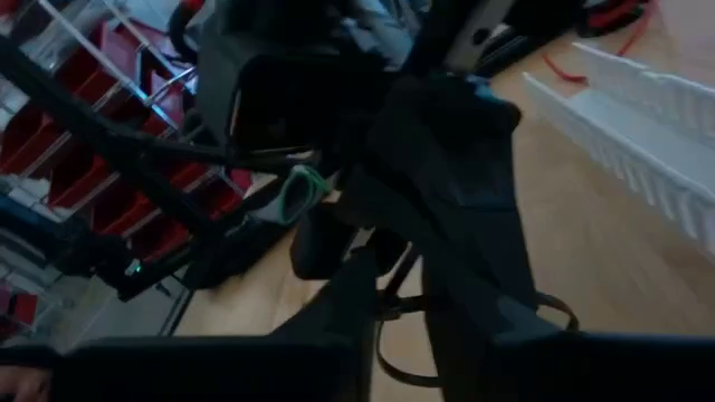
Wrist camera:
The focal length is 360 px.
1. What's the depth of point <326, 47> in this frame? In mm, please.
Around 139 mm.
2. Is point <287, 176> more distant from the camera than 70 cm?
No.
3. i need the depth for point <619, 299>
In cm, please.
Around 19 cm.
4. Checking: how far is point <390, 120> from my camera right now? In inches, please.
Around 5 in.
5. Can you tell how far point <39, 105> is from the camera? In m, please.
Around 0.50 m.
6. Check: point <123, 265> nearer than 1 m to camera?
Yes.
